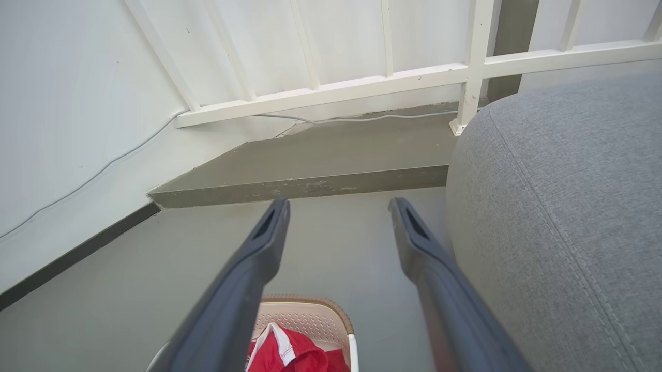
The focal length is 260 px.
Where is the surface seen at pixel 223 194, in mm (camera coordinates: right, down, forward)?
(-342, 29, 808)

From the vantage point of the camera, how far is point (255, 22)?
2.658 feet

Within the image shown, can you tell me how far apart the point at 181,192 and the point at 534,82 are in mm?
1192

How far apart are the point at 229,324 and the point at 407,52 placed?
946mm

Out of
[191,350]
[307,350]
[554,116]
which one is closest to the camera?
[191,350]

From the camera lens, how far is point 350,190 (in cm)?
73.5

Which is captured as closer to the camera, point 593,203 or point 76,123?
point 593,203

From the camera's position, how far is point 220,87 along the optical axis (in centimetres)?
83.7

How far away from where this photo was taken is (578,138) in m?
0.241

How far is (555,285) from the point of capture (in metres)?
0.188

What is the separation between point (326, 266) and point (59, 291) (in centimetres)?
82.0

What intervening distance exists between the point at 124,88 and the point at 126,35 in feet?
0.451

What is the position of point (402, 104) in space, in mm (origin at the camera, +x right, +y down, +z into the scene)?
(259, -293, 911)

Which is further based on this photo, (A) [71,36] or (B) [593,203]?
(A) [71,36]

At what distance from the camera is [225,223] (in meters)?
0.764

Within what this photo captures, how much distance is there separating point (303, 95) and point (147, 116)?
1.572ft

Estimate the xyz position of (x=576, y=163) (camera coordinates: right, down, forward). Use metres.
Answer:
(0.228, -0.021, 0.225)

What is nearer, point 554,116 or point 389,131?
point 554,116

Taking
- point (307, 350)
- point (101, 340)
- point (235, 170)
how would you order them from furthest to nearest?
point (235, 170) → point (101, 340) → point (307, 350)

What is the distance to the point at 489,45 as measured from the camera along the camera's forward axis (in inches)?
31.14

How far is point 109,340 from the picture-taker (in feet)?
1.842

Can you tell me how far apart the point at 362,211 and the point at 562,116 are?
1.532 ft

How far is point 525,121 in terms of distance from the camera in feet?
0.962
